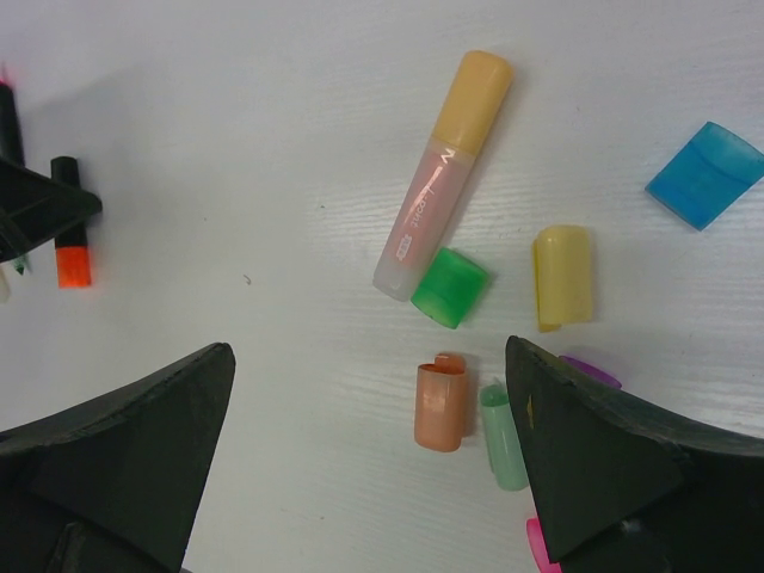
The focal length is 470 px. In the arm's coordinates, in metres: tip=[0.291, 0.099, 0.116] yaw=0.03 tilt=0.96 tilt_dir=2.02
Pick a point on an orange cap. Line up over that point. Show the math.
Orange cap: at (442, 381)
Spot straight below the gripper: (465, 325)
Offset right in the picture ~ -0.008 m
Offset up in the picture ~ -0.026 m
Picture right, in the arm's axes = (cos(yaw), sin(yaw)) = (cos(0.03), sin(0.03)) = (1.000, 0.030)
Picture up, in the arm's axes = (-sin(yaw), cos(yaw)) = (-0.030, 1.000)
Move = offset right * picture right + offset up * picture up = -0.008 * (1.000, 0.030) + (-0.026) * (-0.030, 1.000) = (-0.007, -0.026) m
Target = tip + move = (0.291, 0.099) + (-0.007, -0.026) = (0.284, 0.073) m
Length of the move = sqrt((-0.007)**2 + (-0.026)**2) = 0.027 m
Lined up to begin with (within 0.02 m)? 0.027 >= 0.02, so no
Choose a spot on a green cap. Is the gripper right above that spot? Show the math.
Green cap: at (455, 281)
Spot straight below the gripper: (465, 325)
Offset right in the picture ~ -0.001 m
Offset up in the picture ~ 0.021 m
Picture right, in the arm's axes = (cos(yaw), sin(yaw)) = (cos(0.03), sin(0.03)) = (1.000, 0.030)
Picture up, in the arm's axes = (-sin(yaw), cos(yaw)) = (-0.030, 1.000)
Move = offset right * picture right + offset up * picture up = -0.001 * (1.000, 0.030) + 0.021 * (-0.030, 1.000) = (-0.002, 0.021) m
Target = tip + move = (0.291, 0.099) + (-0.002, 0.021) = (0.289, 0.120) m
Length of the move = sqrt((-0.002)**2 + 0.021**2) = 0.021 m
Lined up (within 0.02 m)? 0.021 >= 0.02, so no
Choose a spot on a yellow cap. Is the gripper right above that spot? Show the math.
Yellow cap: at (484, 76)
Spot straight below the gripper: (465, 325)
Offset right in the picture ~ 0.017 m
Offset up in the picture ~ 0.106 m
Picture right, in the arm's axes = (cos(yaw), sin(yaw)) = (cos(0.03), sin(0.03)) = (1.000, 0.030)
Picture up, in the arm's axes = (-sin(yaw), cos(yaw)) = (-0.030, 1.000)
Move = offset right * picture right + offset up * picture up = 0.017 * (1.000, 0.030) + 0.106 * (-0.030, 1.000) = (0.014, 0.107) m
Target = tip + move = (0.291, 0.099) + (0.014, 0.107) = (0.305, 0.206) m
Length of the move = sqrt(0.014**2 + 0.107**2) = 0.108 m
Lined up (within 0.02 m)? 0.108 >= 0.02, so no
